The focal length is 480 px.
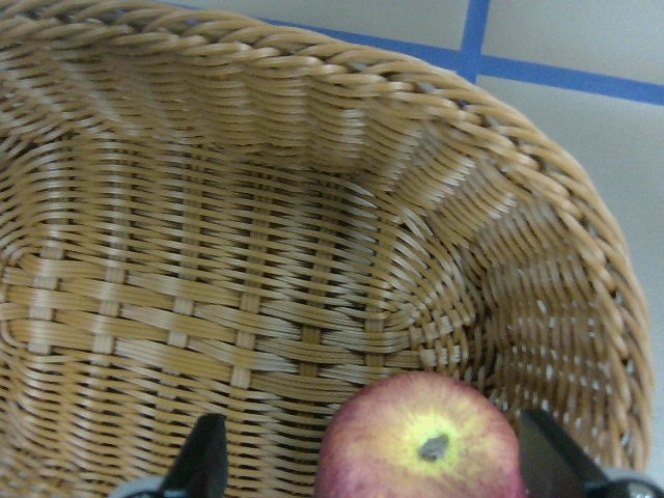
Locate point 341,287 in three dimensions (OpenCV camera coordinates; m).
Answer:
(0.004, 0.018, 0.228)

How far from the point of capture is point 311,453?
0.228 meters

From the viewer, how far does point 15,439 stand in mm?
237

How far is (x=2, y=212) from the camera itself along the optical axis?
0.232 metres

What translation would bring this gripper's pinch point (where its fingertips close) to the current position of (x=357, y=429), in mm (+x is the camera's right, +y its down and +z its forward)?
(-3, 10, 22)

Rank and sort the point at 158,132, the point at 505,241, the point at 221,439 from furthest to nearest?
the point at 158,132 → the point at 505,241 → the point at 221,439

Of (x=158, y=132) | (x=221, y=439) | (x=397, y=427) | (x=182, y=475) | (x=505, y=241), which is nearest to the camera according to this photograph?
(x=182, y=475)

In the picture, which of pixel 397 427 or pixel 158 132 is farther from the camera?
pixel 158 132

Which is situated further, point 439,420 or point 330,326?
point 330,326

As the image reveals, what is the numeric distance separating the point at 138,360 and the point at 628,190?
250mm

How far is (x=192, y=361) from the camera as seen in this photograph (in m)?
0.230

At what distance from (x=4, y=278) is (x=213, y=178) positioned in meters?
0.113

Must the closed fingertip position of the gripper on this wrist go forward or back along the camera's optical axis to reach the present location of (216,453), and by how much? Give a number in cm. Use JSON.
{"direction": "back", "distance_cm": 2.7}

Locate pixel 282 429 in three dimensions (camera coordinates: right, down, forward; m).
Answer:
(-0.024, 0.085, 0.228)

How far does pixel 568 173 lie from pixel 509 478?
109 millimetres

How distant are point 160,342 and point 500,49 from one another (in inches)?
8.54

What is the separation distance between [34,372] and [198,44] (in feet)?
0.579

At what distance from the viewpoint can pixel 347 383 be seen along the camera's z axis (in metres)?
0.228

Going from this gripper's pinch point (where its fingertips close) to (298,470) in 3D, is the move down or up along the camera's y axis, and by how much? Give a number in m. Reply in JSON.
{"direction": "down", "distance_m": 0.047}

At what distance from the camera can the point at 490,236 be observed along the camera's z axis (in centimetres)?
20.7

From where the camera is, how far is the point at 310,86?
18.0 cm

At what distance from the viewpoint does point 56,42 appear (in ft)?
0.584

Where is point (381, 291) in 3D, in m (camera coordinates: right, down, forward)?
(0.022, 0.020, 0.226)

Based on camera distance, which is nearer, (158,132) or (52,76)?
(52,76)

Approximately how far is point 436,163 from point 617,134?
0.342ft

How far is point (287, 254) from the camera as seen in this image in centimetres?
22.8

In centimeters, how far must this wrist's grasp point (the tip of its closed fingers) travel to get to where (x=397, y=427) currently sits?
2.4
